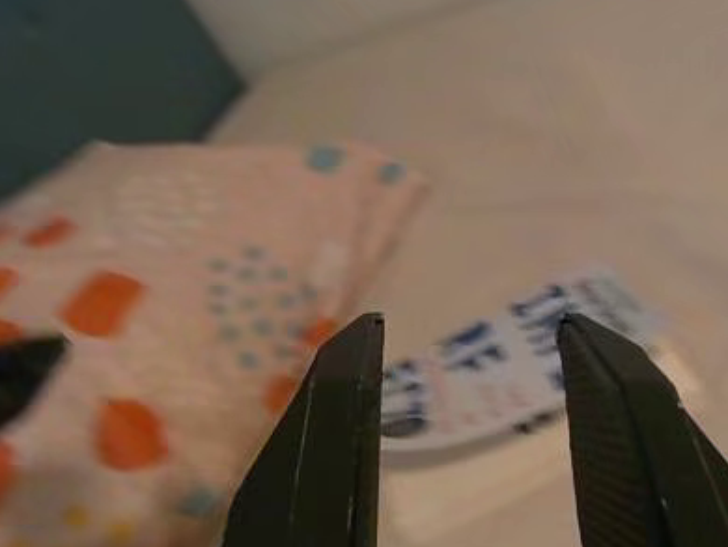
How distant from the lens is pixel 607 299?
49.7cm

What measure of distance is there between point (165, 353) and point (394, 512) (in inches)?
7.70

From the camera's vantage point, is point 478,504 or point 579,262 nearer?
point 478,504

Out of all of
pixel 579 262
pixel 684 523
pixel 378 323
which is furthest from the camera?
pixel 579 262

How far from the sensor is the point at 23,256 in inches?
23.95

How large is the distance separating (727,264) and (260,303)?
1.099ft

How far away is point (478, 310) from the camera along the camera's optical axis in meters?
0.562

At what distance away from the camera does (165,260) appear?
596 millimetres

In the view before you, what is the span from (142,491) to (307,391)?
17.32 inches

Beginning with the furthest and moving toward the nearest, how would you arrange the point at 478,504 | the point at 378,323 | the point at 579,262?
the point at 579,262, the point at 478,504, the point at 378,323

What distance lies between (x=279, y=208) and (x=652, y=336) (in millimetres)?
323

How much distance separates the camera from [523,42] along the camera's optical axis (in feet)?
2.620

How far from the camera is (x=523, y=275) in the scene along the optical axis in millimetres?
564

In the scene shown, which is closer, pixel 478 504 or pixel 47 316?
pixel 478 504

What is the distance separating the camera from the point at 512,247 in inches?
23.34

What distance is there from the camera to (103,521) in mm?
472

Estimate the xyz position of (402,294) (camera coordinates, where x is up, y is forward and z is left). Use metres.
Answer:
(-0.016, 0.622, -0.032)

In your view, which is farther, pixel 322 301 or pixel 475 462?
pixel 322 301

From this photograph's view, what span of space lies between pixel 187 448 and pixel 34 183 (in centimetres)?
43.1

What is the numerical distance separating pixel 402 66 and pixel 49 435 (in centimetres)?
56.7

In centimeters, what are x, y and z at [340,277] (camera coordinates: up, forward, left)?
(-0.3, 63.5, 1.9)

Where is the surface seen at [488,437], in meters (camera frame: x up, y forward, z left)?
(-0.103, 0.474, -0.078)

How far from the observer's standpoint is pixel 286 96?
95.1 centimetres
